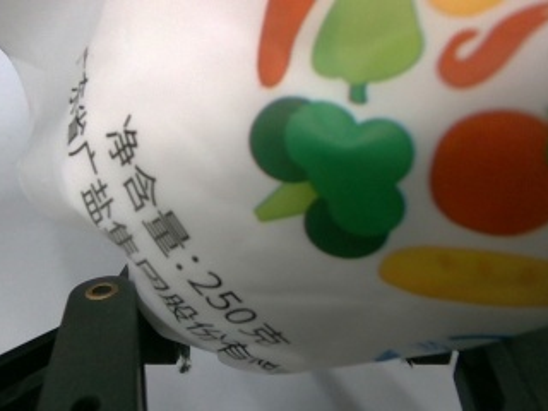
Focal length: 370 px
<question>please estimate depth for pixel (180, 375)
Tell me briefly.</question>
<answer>From the viewpoint of this photo, pixel (180, 375) is 12 centimetres away.</answer>
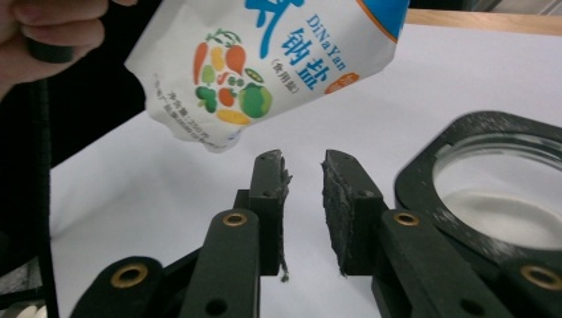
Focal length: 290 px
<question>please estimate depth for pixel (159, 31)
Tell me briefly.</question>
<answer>From the viewpoint of this photo, pixel (159, 31) is 17 centimetres away.</answer>
